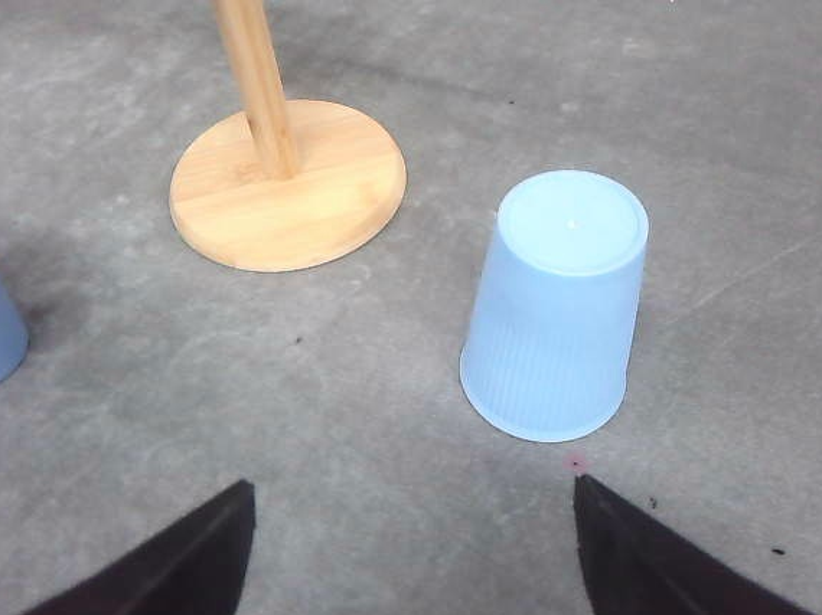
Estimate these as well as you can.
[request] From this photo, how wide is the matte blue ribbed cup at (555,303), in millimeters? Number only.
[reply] 65
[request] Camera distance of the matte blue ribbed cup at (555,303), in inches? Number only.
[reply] 9.7
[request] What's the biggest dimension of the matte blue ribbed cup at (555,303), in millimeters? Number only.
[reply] 126
